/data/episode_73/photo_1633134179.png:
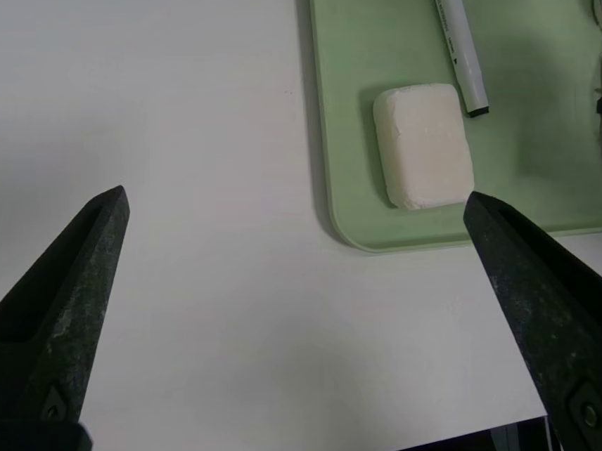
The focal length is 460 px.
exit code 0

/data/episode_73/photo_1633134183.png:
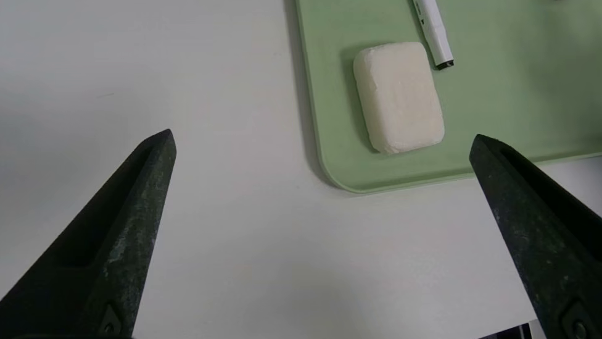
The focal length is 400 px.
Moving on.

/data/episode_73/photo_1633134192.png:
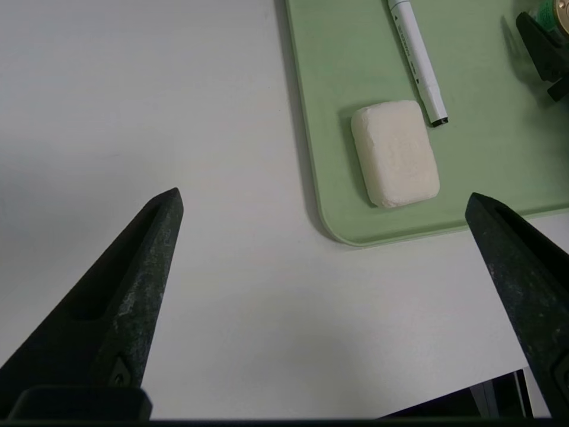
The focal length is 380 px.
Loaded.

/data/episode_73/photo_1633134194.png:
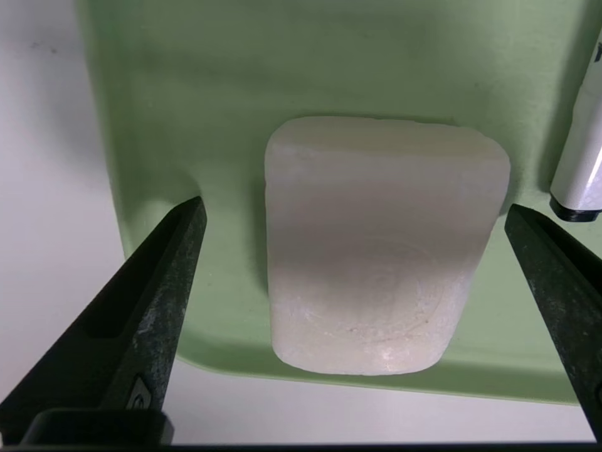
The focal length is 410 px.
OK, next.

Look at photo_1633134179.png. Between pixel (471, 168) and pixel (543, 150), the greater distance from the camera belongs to pixel (543, 150).
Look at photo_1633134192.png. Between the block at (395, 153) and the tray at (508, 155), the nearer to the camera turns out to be the block.
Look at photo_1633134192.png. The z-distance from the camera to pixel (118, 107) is 28.1 cm.
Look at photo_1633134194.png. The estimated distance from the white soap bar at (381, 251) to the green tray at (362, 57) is 5.0 cm.
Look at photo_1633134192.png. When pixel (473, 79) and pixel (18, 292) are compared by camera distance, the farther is pixel (473, 79).
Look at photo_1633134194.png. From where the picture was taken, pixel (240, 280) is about 15.3 cm away.
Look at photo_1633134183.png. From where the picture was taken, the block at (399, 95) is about 31.1 cm away.
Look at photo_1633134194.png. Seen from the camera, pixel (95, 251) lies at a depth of 15.1 cm.
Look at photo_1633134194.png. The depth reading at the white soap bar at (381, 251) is 10.6 cm.
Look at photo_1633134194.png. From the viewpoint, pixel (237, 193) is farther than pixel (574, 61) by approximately 3.1 cm.
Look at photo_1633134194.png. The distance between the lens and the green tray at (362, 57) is 10.2 cm.
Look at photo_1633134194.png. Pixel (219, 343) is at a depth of 17.4 cm.
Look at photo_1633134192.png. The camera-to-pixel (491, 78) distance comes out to 38.0 cm.
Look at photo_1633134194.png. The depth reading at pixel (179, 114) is 11.5 cm.
